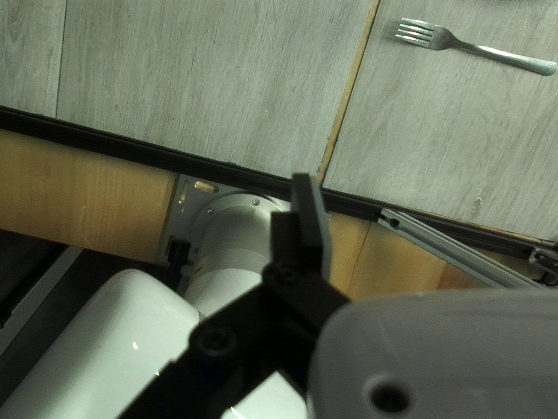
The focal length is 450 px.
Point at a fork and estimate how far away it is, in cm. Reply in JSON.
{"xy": [420, 33], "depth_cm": 46.5}
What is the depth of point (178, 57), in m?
0.480
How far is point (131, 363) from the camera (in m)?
0.258
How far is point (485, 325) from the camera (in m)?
0.074
